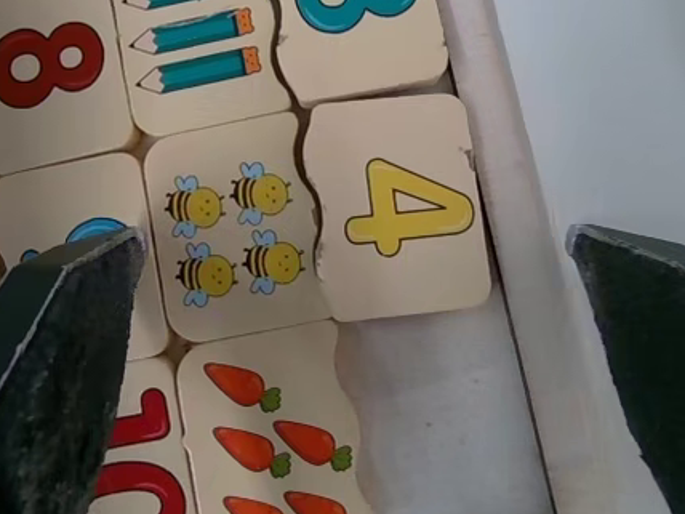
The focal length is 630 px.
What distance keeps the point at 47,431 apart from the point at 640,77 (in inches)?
4.10

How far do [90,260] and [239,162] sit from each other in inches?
1.27

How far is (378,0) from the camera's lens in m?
0.104

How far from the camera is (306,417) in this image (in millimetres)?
104

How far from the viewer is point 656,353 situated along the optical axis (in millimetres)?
84

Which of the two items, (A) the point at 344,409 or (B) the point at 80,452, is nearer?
(B) the point at 80,452

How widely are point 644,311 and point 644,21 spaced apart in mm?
53

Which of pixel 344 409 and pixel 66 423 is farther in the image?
pixel 344 409

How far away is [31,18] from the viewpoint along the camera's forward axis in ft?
0.344

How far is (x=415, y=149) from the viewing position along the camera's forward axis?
104 millimetres

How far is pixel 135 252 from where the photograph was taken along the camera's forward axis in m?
0.101

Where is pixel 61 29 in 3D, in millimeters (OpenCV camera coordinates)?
(-50, -40, 105)

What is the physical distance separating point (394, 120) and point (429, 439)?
53 mm

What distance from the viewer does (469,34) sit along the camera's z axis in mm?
106

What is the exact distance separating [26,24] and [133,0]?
20mm

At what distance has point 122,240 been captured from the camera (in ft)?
0.315

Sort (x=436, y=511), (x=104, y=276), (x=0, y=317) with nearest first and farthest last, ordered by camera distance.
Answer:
(x=0, y=317) < (x=104, y=276) < (x=436, y=511)

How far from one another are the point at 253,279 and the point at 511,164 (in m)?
0.047

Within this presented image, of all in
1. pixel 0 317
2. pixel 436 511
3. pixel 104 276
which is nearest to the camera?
pixel 0 317

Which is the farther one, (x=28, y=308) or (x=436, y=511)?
(x=436, y=511)

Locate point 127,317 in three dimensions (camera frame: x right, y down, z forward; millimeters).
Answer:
(-33, 9, 96)

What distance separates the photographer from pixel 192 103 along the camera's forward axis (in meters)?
0.105

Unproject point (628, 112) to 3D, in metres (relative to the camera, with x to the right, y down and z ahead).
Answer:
(0.048, -0.024, 0.107)
